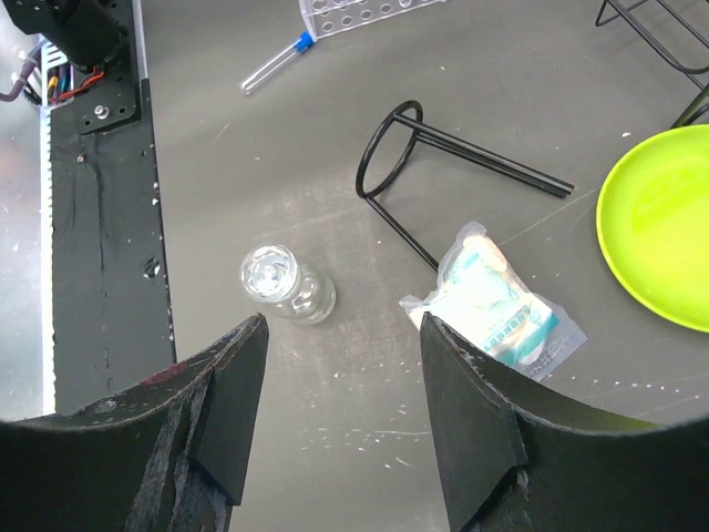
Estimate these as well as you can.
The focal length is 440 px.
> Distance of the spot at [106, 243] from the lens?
Around 40.6 cm.
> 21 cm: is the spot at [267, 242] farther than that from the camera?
Yes.
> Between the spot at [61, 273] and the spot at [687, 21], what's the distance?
I get 58.5 cm.
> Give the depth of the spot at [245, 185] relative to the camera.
I'd estimate 39.6 cm.
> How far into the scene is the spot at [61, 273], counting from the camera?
Roughly 40.6 cm from the viewpoint.
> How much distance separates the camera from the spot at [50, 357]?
The camera is 38.7 cm from the spot at [50, 357].
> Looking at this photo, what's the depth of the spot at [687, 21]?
The depth is 34.7 cm.
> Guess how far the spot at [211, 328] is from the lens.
The spot at [211, 328] sits about 36.8 cm away.
